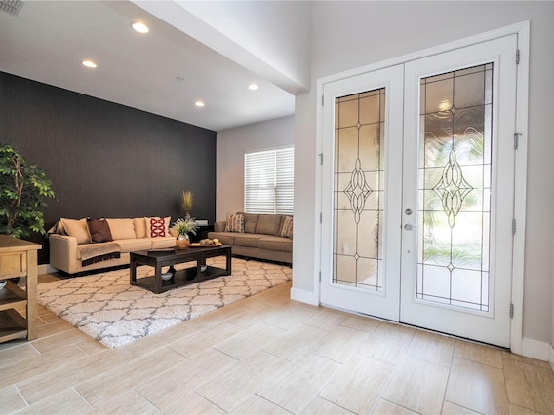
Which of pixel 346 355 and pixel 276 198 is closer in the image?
pixel 346 355

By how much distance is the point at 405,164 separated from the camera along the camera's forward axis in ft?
8.66

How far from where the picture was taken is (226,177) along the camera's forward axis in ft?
24.2

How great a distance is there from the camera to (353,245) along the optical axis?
2.98 metres

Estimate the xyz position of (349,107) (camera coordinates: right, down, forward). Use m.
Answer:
(0.75, -1.03, 2.99)

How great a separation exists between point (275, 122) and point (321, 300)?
446 cm

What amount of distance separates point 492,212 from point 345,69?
1.91 meters

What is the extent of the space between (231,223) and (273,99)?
2797mm

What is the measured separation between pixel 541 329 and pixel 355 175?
1863 millimetres

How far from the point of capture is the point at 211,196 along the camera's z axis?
7.47 metres

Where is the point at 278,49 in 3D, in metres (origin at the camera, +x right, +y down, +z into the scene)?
(0.02, -1.52, 2.79)

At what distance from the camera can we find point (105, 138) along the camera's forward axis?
212 inches

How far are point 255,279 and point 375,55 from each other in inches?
125

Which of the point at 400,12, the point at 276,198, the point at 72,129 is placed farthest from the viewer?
the point at 276,198

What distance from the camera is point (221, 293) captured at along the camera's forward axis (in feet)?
11.7

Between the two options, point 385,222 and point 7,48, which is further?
point 7,48

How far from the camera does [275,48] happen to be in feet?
9.05

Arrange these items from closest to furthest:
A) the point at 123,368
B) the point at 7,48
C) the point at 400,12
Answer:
the point at 123,368
the point at 400,12
the point at 7,48

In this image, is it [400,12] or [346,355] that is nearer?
[346,355]

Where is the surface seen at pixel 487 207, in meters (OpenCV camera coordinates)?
(1.67, 0.00, 2.29)

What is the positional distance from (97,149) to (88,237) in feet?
5.42

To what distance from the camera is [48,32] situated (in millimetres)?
3166

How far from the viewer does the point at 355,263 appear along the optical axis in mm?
2975
